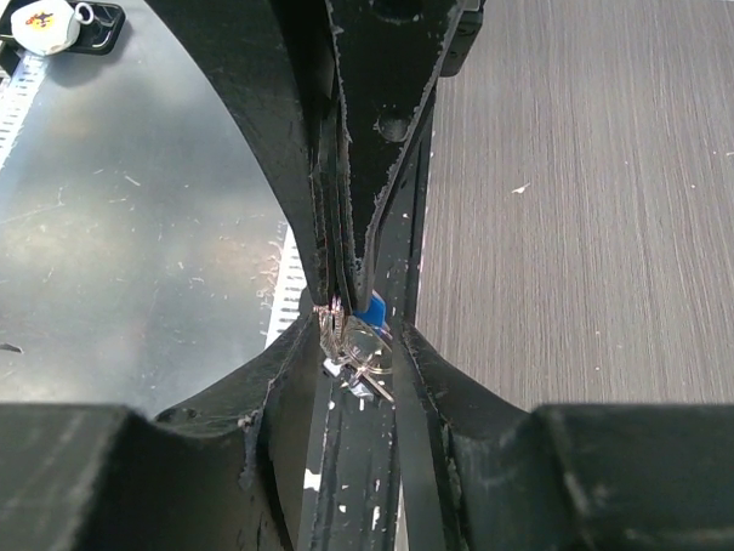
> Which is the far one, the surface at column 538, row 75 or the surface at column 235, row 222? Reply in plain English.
I think the surface at column 538, row 75.
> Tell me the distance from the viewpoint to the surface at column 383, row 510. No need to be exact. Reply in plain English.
Roughly 16 in.
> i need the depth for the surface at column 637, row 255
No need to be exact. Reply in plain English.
Close to 19 in.
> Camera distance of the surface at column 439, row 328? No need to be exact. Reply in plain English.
The depth is 18 in.
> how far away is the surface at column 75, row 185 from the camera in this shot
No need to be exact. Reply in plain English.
Estimated at 20 in.
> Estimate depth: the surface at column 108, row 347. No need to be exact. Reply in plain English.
It's roughly 18 in from the lens.
